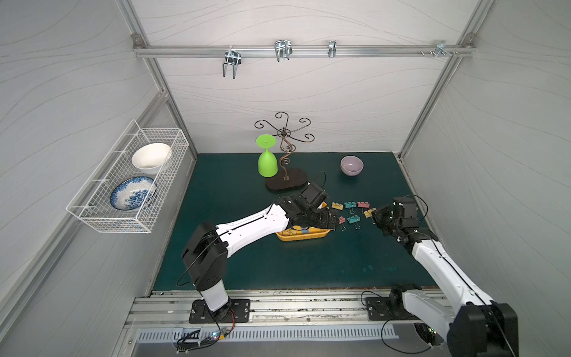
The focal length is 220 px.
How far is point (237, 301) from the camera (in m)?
0.758
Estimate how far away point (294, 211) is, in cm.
58.5
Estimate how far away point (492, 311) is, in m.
0.426
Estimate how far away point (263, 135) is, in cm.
83.9
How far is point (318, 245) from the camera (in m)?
0.915
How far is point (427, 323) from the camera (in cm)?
56.0
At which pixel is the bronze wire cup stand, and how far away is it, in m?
(286, 178), 1.109 m
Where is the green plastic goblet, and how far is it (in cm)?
(268, 165), 88.5 cm
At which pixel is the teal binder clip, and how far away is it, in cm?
(351, 205), 99.9 cm
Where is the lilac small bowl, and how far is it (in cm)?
(351, 165), 116.6 cm
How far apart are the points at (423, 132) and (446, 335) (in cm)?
92.8
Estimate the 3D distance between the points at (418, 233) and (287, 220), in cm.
36.4
